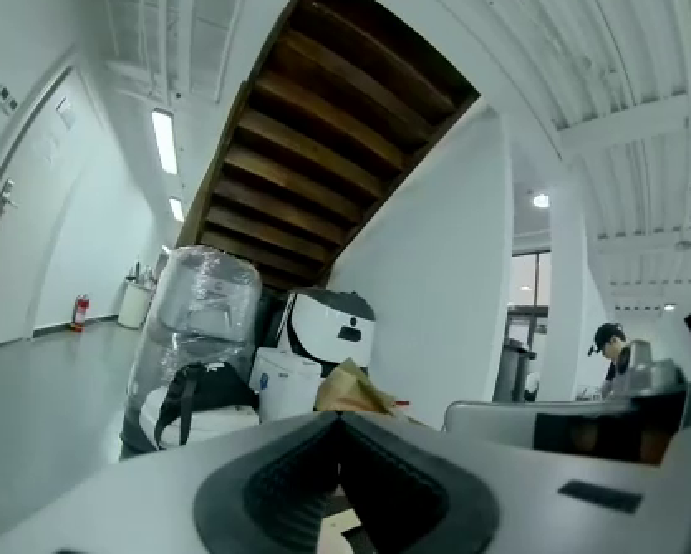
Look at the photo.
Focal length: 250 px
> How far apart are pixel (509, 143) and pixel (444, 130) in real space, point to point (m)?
About 0.44 m.
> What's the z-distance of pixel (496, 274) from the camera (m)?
About 1.13 m.
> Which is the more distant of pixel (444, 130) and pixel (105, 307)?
Pixel (105, 307).
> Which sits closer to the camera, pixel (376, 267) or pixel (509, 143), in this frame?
Pixel (509, 143).
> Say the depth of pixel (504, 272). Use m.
About 1.11 m.
